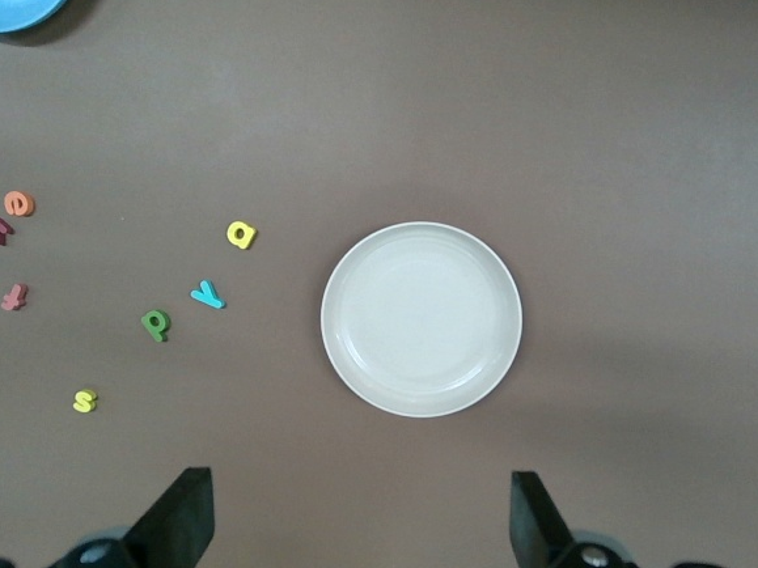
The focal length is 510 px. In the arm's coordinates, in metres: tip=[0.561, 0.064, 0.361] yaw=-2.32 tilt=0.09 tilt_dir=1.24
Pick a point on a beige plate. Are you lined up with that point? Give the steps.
Beige plate: at (423, 318)
Spot straight below the gripper: (414, 302)
Offset right in the picture ≈ 0.010 m
Offset up in the picture ≈ -0.017 m
Picture right, in the arm's axes = (cos(yaw), sin(yaw)) = (cos(-2.32), sin(-2.32)) = (-0.681, -0.732)
Picture up, in the arm's axes = (-sin(yaw), cos(yaw)) = (0.732, -0.681)
Move = offset right · picture right + offset up · picture up = 0.010 · (-0.681, -0.732) + (-0.017) · (0.732, -0.681) = (-0.019, 0.004) m
Goal = tip + move = (0.561, 0.064) + (-0.019, 0.004) = (0.542, 0.068) m
Distance to move = √((-0.019)² + 0.004²) = 0.019 m
Lined up (within 0.02 m)? 0.019 < 0.02, so yes
